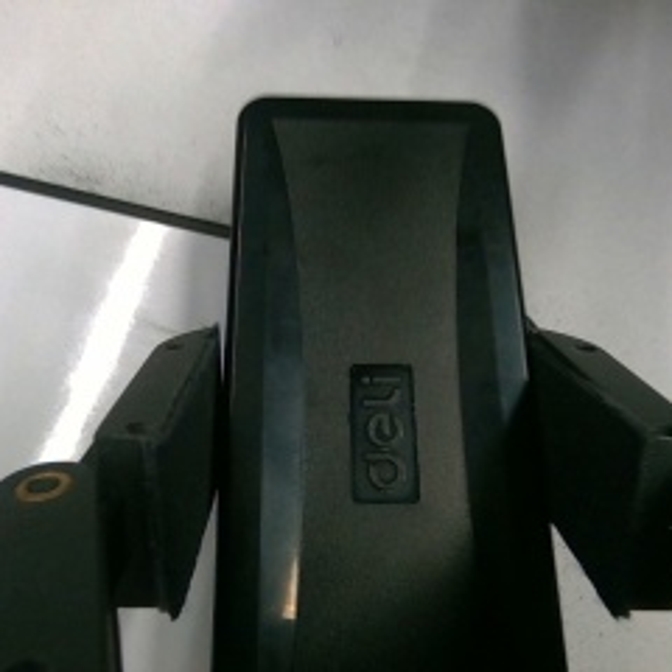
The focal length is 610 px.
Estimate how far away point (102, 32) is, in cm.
15.9
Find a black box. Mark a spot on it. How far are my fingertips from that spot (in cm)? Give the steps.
Where the fingertips would meet: at (371, 376), depth: about 11.4 cm
Black box: at (371, 407), depth: about 8.4 cm
Forward = object depth - fingertip depth = 8.4 - 11.4 = -3.0 cm
Right of the fingertips: about -0.2 cm
Down from the fingertips: about 0.2 cm
Straight-line distance = sqrt(forward^2 + right^2 + down^2) = sqrt((-3.0)^2 + (-0.2)^2 + 0.2^2) = 3.0 cm
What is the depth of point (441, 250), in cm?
9.3
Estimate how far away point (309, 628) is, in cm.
7.3
